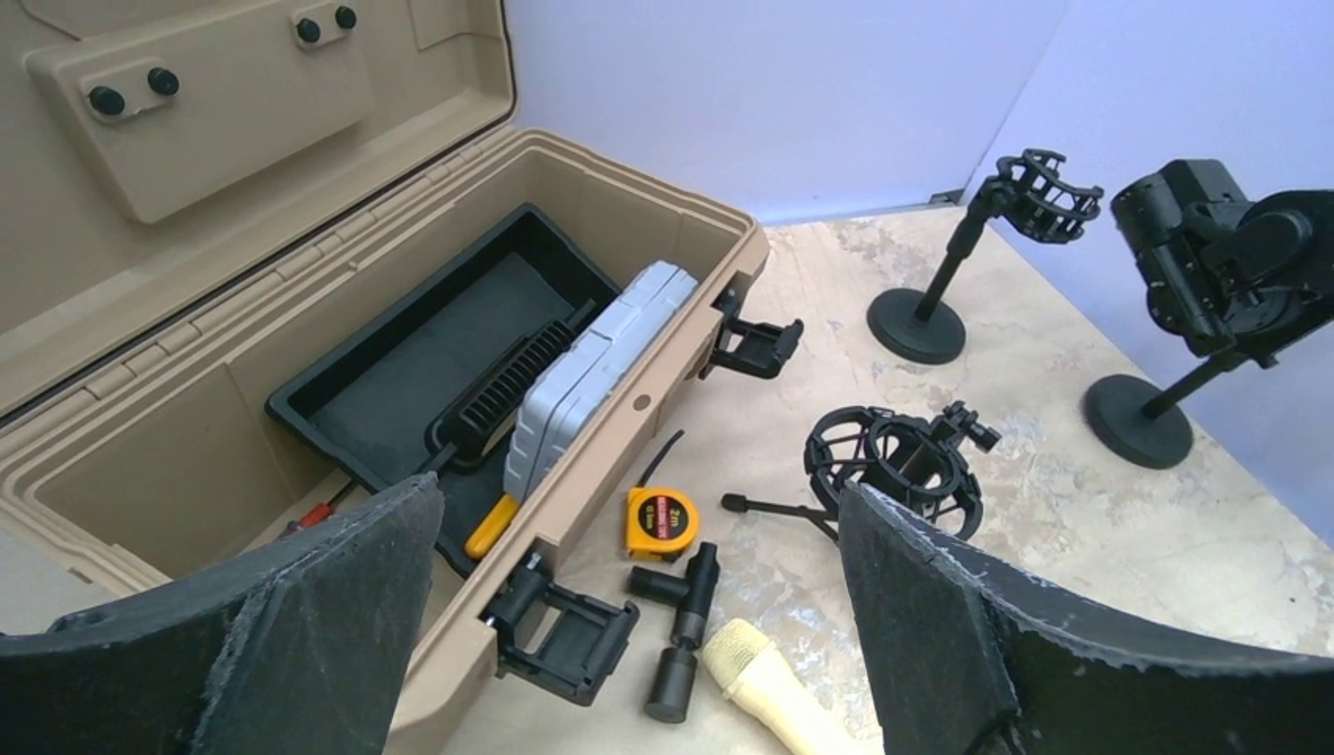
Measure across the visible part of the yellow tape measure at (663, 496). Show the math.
Physical span ≈ 4.5 cm
Opposite edges: (628, 496), (685, 496)
Span in the image = 685 - 628 = 57 px
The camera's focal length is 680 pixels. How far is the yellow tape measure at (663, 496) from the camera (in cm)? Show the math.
Depth = focal length · physical span / span in the image = 680 · 4.5 / 57 = 53.7 cm
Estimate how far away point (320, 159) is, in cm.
45.3
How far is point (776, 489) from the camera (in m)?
0.59
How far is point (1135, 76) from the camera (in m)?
0.76
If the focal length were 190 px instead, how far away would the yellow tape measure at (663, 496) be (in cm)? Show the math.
Depth = focal length · physical span / span in the image = 190 · 4.5 / 57 = 15.0 cm
